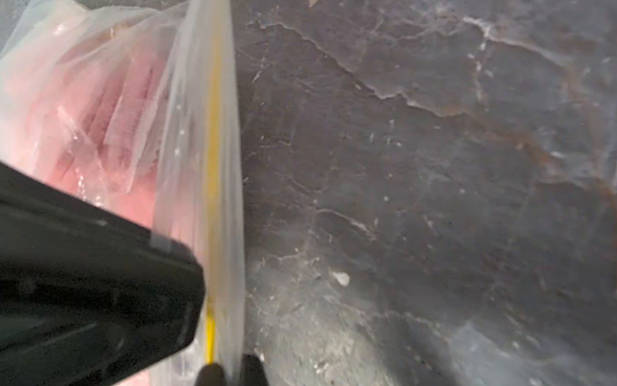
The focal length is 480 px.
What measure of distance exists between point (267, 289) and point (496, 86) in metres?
0.079

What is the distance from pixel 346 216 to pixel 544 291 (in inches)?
1.79

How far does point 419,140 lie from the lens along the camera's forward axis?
123 mm

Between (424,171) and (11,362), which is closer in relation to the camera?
(11,362)

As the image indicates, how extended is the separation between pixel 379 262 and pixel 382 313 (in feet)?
0.036

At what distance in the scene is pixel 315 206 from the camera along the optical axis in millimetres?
137

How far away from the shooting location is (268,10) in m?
0.153

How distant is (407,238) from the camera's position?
0.123m

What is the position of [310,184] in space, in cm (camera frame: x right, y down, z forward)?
(0.0, -0.3, 13.9)

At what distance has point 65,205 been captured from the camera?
2.94 inches

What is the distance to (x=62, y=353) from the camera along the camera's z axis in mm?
83

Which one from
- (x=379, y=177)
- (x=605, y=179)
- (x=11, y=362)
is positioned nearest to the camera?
(x=11, y=362)

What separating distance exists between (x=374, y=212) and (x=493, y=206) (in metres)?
0.027

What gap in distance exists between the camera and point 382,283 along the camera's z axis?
0.125 meters

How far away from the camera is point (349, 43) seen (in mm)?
135

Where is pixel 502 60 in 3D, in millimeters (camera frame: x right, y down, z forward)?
(42, -28, 114)

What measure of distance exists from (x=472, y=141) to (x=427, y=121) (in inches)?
0.44

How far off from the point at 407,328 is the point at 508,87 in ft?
0.183

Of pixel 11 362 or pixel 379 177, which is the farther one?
pixel 379 177

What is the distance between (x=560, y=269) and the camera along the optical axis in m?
0.106

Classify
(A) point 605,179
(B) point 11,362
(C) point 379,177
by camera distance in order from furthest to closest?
1. (C) point 379,177
2. (A) point 605,179
3. (B) point 11,362

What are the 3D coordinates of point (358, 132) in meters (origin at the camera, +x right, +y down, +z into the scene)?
(0.013, -0.016, 0.132)

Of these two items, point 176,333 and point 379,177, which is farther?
point 379,177
